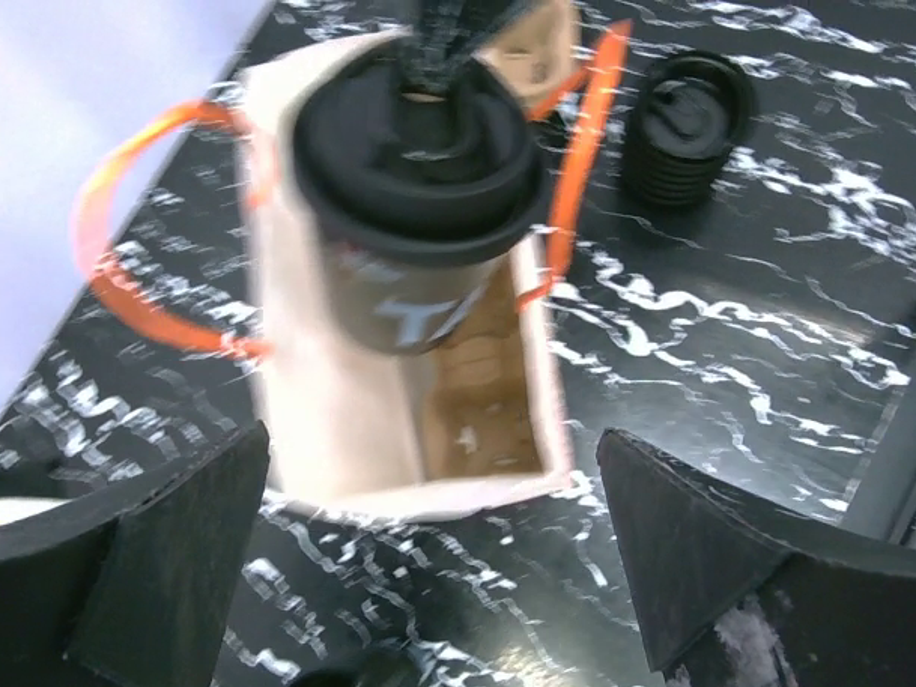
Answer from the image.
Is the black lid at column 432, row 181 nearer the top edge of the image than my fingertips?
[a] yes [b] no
a
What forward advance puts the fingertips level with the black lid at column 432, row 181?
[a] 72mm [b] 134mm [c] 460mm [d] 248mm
a
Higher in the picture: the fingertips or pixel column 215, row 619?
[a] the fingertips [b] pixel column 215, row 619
a
